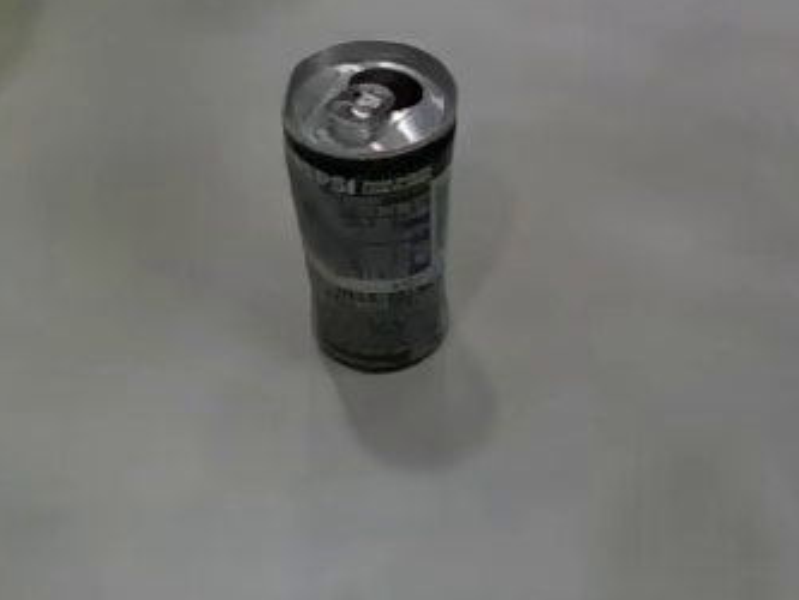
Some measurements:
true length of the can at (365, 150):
11.1 centimetres.
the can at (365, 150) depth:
26.3 centimetres.
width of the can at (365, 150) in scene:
4.7 centimetres.
